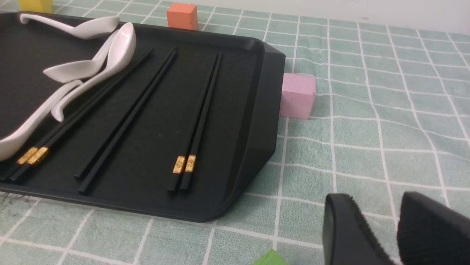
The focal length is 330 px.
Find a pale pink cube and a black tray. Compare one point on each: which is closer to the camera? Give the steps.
Pale pink cube: pixel (297, 98), depth ≈ 34.7 cm
Black tray: pixel (237, 148), depth ≈ 31.4 cm
Comparison: 31.4 < 34.7
Answer: black tray
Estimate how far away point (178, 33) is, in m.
0.464
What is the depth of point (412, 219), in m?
0.105
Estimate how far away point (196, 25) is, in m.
0.501
